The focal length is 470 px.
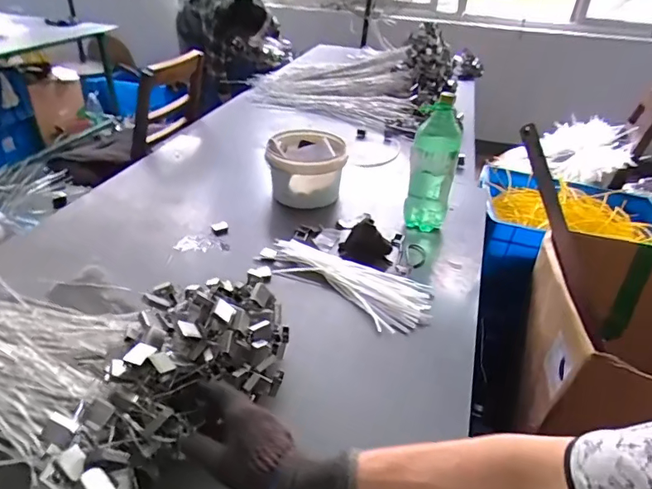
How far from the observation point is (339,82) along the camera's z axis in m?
1.674

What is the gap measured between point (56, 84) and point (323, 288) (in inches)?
81.51

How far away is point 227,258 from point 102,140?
894mm

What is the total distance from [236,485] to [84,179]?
117.5 centimetres

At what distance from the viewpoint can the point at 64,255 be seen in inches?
38.11

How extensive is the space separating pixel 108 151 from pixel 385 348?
44.82 inches

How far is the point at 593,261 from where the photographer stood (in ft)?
3.448

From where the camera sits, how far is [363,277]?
924mm

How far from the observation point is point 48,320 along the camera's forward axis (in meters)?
0.756

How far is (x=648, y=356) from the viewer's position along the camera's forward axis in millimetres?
1137

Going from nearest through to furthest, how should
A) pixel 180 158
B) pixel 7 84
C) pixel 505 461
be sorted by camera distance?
pixel 505 461 → pixel 180 158 → pixel 7 84

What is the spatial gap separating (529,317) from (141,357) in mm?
870

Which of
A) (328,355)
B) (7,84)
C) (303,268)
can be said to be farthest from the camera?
(7,84)

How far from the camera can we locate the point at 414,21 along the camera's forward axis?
5.277 ft

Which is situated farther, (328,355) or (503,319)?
(503,319)

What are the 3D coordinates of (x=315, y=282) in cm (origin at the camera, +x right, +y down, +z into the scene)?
(-2.1, 7.7, 93.5)

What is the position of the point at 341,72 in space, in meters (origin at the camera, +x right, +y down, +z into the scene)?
(0.055, -0.625, 1.702)

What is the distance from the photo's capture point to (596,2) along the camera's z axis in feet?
5.662

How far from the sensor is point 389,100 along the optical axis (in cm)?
152.4

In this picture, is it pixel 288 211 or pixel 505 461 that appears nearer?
pixel 505 461

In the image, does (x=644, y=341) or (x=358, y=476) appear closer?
(x=358, y=476)

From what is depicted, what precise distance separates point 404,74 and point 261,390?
1.160 m

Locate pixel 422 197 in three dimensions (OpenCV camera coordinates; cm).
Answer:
(21.7, -10.7, 105.8)
